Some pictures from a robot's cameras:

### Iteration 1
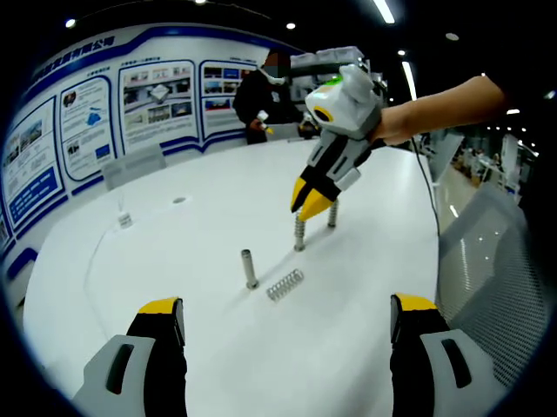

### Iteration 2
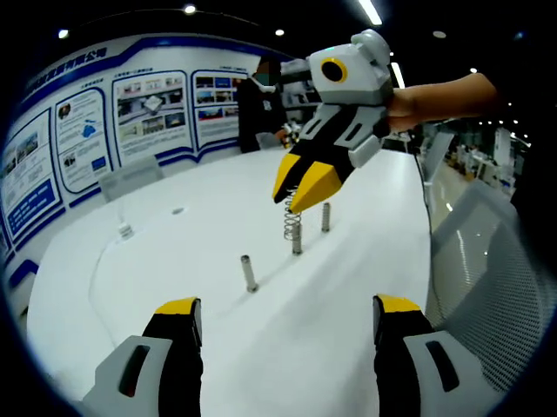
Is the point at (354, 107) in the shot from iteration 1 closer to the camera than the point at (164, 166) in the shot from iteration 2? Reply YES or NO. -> YES
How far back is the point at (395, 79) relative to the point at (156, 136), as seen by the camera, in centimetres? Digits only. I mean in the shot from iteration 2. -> 145.7
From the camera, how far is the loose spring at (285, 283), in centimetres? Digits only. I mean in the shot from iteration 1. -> 22.1
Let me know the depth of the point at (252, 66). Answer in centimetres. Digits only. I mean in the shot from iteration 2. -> 220.1
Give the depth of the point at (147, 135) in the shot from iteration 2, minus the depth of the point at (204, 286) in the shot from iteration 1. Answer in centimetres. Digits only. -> 127.4
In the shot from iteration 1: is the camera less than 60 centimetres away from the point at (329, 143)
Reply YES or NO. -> YES
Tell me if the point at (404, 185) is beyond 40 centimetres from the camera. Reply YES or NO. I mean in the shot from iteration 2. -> YES
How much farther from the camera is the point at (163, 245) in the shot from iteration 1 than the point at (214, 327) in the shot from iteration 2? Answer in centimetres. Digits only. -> 11.2
